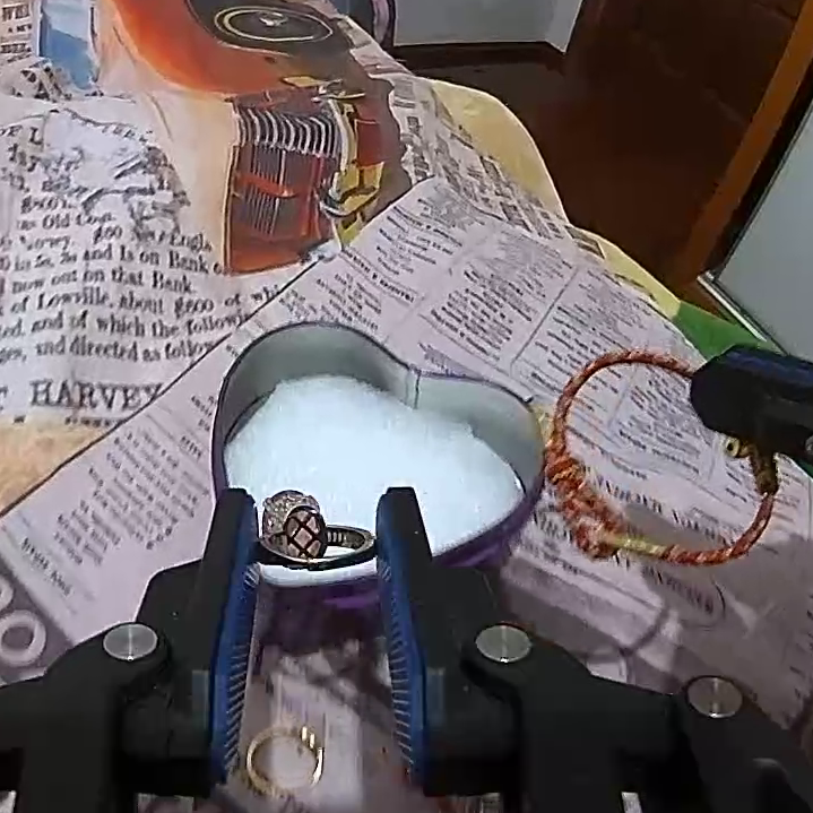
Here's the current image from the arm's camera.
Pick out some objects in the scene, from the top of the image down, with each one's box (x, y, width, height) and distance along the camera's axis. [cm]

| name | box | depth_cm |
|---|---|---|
| purple heart-shaped box | [211, 322, 333, 285] | 21.4 |
| white granular material | [225, 375, 297, 180] | 21.2 |
| silver ring | [259, 527, 116, 44] | 14.4 |

